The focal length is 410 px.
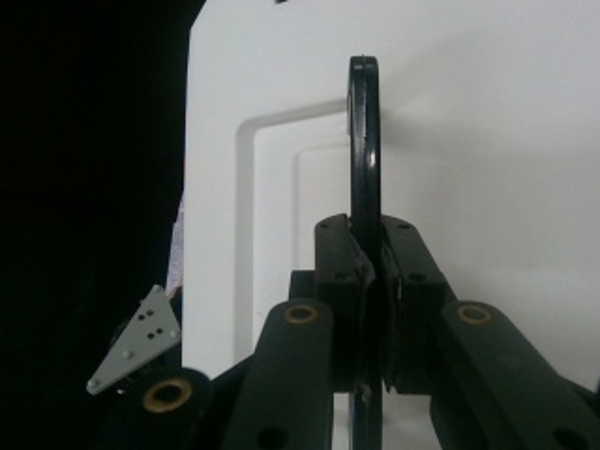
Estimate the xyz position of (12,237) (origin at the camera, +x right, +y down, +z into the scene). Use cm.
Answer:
(-61.5, 2.6, 91.3)

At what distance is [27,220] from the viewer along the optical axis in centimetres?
92.6

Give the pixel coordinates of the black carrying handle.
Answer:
[362,141]

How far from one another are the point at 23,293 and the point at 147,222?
307 mm

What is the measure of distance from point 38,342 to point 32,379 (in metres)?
0.082

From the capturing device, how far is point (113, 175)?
100.7 cm

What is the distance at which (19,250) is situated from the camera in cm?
92.4

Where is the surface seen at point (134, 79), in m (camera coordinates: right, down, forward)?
(-0.377, -0.332, 0.954)

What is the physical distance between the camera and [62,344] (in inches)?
38.84

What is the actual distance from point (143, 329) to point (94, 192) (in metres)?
0.778

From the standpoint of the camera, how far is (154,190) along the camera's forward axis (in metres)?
1.077

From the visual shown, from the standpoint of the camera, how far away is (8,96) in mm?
841

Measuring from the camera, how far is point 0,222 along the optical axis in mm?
898

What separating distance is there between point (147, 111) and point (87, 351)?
0.598 m

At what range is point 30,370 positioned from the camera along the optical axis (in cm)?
94.3
